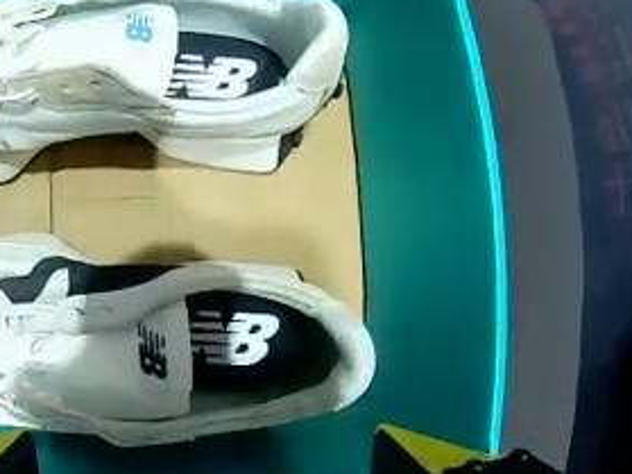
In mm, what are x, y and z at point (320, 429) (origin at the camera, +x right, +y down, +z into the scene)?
(6, 112, 268)

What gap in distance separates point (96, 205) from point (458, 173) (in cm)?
21.4

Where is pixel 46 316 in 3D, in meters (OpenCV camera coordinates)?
(-0.114, 0.034, 0.180)

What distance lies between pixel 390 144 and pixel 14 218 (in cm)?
24.2

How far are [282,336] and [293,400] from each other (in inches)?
2.32

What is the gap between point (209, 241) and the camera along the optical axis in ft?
0.99

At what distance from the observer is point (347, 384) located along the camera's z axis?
200 millimetres

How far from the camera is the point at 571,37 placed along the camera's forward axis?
19.42 inches

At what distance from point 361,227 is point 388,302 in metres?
0.06

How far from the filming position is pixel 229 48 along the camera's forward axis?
0.874ft

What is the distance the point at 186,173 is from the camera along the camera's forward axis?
0.30 metres

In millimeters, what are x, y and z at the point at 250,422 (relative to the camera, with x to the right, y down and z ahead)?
(-27, 82, 201)

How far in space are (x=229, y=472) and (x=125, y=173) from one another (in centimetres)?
19.1

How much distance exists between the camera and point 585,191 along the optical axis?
0.47m

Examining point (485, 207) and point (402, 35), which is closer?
point (485, 207)

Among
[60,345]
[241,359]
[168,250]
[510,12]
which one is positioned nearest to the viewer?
[60,345]

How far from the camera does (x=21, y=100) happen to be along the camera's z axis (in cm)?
17.6

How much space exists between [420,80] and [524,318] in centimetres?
25.7

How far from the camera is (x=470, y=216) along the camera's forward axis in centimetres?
23.8

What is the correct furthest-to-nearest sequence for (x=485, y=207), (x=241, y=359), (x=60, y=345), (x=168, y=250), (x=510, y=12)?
(x=510, y=12) > (x=168, y=250) > (x=241, y=359) > (x=485, y=207) > (x=60, y=345)

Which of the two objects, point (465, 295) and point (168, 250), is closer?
point (465, 295)

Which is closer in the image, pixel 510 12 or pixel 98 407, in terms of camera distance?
pixel 98 407

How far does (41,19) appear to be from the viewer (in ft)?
0.60
